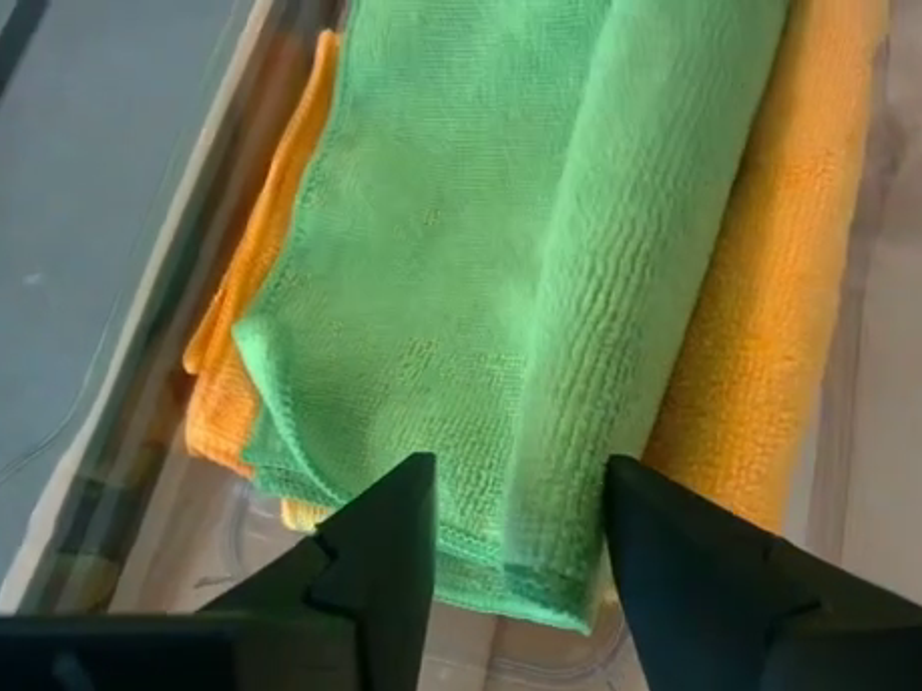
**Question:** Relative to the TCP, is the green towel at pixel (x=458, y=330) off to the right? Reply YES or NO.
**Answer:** NO

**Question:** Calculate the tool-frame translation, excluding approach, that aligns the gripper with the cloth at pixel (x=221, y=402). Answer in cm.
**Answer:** left by 8.2 cm, down by 2.1 cm

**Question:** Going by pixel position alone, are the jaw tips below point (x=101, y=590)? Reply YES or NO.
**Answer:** NO

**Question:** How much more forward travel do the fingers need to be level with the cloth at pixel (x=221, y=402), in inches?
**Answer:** 3.2 in

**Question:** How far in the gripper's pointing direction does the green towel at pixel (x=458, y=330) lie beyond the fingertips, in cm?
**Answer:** 7.8 cm

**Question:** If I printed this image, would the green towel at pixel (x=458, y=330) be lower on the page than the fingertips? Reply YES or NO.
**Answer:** NO

